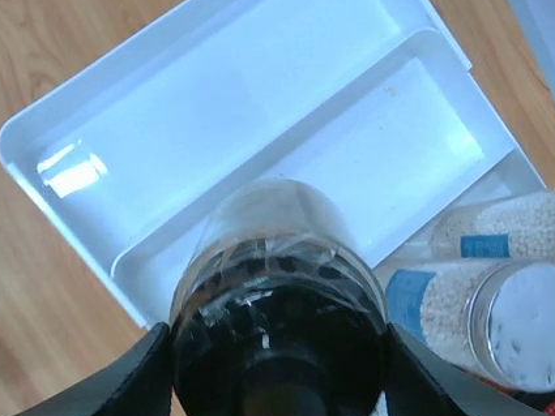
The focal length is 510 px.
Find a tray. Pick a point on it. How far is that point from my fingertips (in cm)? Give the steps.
Where the fingertips would meet: at (284, 334), depth ≈ 14.9 cm
Tray: at (312, 68), depth ≈ 34.9 cm
Forward = object depth - fingertip depth = 34.9 - 14.9 = 20.0 cm
Right of the fingertips ≈ 1.8 cm
Down from the fingertips ≈ -15.6 cm
Distance = √(forward² + right² + down²) = √(20.0² + 1.8² + (-15.6)²) = 25.4 cm
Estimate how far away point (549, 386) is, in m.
0.22
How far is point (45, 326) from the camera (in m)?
0.32
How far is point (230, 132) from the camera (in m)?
0.34
